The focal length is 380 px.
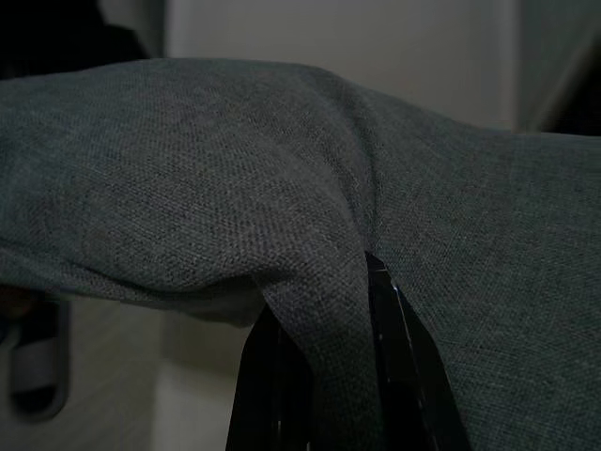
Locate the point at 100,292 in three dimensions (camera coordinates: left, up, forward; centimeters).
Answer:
(4.6, -1.5, 8.6)

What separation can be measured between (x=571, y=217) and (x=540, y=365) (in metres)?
0.06

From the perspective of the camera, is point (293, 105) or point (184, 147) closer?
point (184, 147)

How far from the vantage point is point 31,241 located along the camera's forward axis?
8.8cm

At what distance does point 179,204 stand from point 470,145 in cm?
11.2

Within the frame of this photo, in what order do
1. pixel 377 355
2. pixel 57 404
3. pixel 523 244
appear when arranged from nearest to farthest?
pixel 377 355 < pixel 523 244 < pixel 57 404

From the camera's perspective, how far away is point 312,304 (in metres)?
0.07

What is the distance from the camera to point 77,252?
0.08 metres

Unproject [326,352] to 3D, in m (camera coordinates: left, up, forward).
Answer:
(-0.004, -0.023, 0.069)

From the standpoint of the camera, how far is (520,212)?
12.3 cm

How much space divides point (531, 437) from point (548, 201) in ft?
0.26

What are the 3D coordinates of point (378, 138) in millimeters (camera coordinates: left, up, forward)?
(-26, 30, 132)

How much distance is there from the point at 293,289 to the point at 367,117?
0.290 feet

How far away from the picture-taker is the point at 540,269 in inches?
4.23

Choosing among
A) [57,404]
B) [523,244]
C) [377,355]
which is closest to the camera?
[377,355]

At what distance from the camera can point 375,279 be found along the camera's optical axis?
3.25 inches

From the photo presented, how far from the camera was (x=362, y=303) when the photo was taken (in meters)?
0.07

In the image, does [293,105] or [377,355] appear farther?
[293,105]

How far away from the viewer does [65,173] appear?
88 millimetres

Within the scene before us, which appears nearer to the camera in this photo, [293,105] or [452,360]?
[452,360]

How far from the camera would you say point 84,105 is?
107 millimetres

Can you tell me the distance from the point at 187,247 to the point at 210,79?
0.07m
